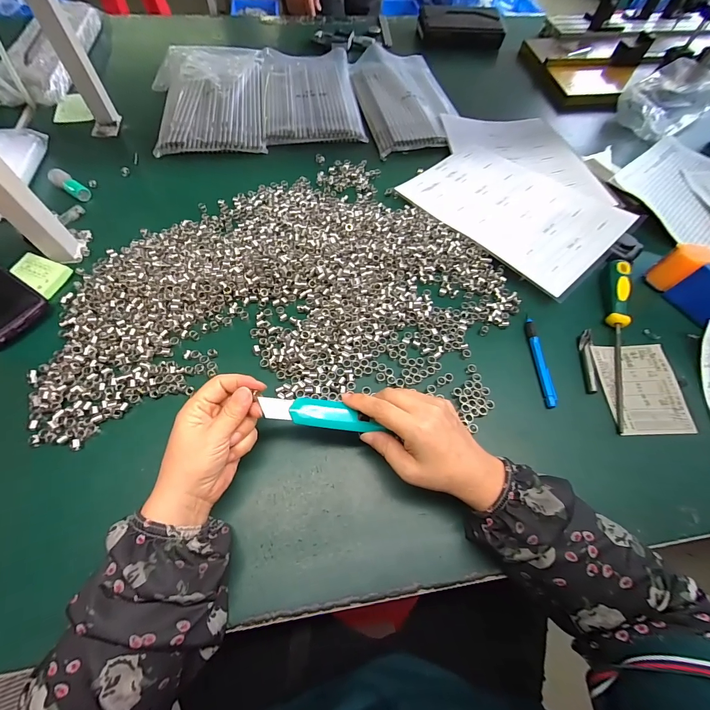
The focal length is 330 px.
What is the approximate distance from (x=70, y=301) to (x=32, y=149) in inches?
12.70

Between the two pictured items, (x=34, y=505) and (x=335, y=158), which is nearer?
(x=34, y=505)

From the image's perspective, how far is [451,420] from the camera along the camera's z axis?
29.3cm

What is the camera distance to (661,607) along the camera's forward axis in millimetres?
242

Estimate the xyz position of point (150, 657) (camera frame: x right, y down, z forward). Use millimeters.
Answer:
(-144, 214, 234)

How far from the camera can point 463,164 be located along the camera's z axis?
57.8 cm

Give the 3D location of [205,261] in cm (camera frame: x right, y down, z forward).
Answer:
(-19.5, -12.3, 43.3)

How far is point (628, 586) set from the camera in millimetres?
248

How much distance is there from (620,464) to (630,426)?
0.157 feet

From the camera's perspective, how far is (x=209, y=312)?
0.415 metres

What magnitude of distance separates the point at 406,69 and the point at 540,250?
1.874 ft

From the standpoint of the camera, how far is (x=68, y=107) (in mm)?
630

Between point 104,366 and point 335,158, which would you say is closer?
point 104,366

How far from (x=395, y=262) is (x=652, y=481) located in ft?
1.259

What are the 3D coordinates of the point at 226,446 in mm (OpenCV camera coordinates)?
(-108, 77, 278)

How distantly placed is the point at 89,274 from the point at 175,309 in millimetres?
144

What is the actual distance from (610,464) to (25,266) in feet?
2.459

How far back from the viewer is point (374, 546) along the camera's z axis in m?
0.308

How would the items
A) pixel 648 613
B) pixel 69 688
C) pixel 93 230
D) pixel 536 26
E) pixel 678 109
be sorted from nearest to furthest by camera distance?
pixel 69 688 < pixel 648 613 < pixel 93 230 < pixel 678 109 < pixel 536 26

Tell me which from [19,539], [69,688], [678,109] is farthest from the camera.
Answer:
[678,109]

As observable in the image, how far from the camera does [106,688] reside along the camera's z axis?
0.215 m

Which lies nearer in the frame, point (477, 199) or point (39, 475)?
point (39, 475)

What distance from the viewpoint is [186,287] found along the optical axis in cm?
40.9
